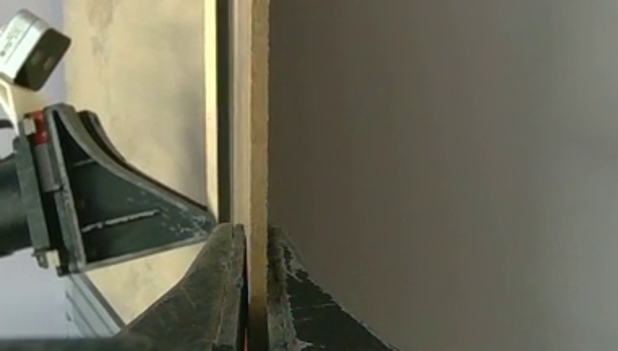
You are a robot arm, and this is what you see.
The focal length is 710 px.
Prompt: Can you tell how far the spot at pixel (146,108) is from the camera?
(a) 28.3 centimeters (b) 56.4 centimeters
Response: (b) 56.4 centimeters

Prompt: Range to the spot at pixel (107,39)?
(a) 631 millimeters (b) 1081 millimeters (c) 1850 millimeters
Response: (a) 631 millimeters

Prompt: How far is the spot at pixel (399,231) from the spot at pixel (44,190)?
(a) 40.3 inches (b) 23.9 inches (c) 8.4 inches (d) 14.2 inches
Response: (c) 8.4 inches

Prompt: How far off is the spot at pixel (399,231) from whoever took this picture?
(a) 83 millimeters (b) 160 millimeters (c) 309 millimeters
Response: (c) 309 millimeters

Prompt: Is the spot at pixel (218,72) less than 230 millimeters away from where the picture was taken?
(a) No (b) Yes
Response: (a) No

